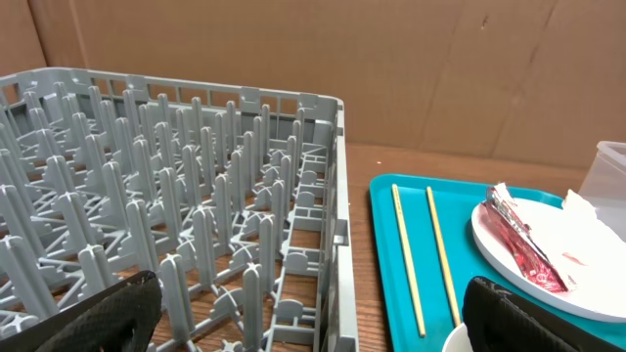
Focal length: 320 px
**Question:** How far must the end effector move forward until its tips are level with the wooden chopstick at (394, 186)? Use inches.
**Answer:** 13.3 in

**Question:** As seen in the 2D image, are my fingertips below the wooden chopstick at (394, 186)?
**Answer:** Yes

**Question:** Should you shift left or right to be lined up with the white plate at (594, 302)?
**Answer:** Right

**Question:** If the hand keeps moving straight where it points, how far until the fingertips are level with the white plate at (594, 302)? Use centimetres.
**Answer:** 15.3 cm

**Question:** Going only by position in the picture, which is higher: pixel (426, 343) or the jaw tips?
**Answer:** The jaw tips

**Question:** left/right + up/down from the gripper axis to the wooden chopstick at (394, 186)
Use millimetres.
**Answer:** Right: 117 mm / down: 144 mm

